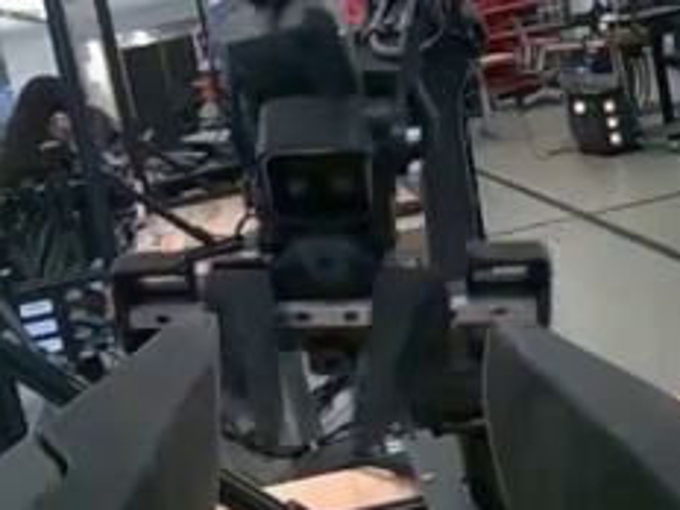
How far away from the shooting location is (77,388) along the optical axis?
2.252 feet

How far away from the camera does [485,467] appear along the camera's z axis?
2.414 feet

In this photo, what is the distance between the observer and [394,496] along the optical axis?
31.51 inches

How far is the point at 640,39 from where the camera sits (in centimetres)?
585.0

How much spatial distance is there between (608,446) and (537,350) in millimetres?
19

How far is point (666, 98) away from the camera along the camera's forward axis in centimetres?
593.1

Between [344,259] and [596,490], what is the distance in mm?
316

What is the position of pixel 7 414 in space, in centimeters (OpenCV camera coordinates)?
(-23.9, 11.4, 67.5)

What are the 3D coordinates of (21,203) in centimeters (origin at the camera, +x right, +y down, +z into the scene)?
(-74.5, -12.1, 218.1)

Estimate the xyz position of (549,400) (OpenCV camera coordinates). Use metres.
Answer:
(0.019, 0.013, 0.090)

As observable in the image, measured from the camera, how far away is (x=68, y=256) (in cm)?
217.3

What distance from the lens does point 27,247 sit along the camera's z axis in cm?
214.7

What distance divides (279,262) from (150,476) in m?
0.33

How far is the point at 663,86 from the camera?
5945 mm

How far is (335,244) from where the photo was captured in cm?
40.1
